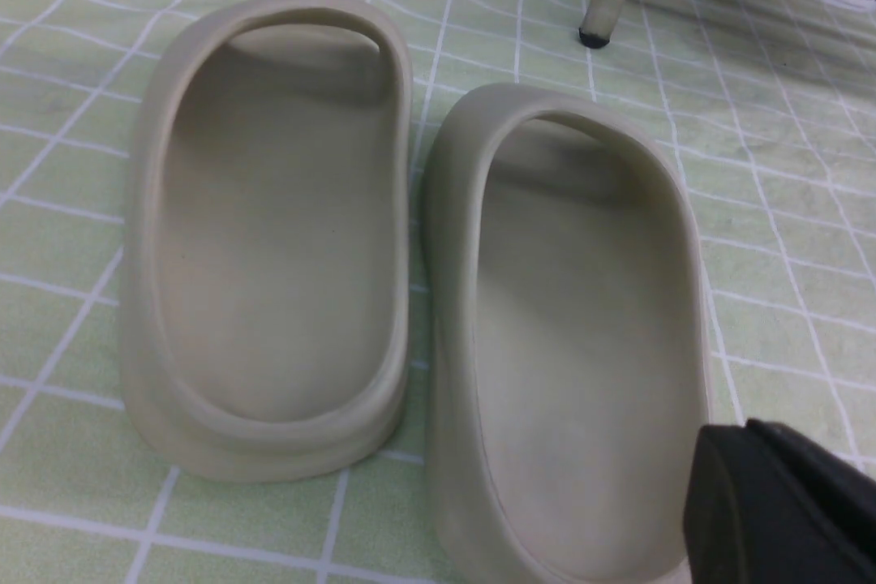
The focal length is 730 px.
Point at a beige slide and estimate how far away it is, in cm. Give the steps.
Location: (265, 286)
Edges: (126, 238), (407, 242)
Apparent span = sqrt((407 - 126)^2 + (242 - 238)^2) = 281 px
Real span ≈ 8.6 cm
Distance = focal length * real span / apparent span = 730 * 8.6 / 281 = 22.3 cm
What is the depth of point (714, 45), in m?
0.535
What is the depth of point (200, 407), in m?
0.195
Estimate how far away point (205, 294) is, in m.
0.236
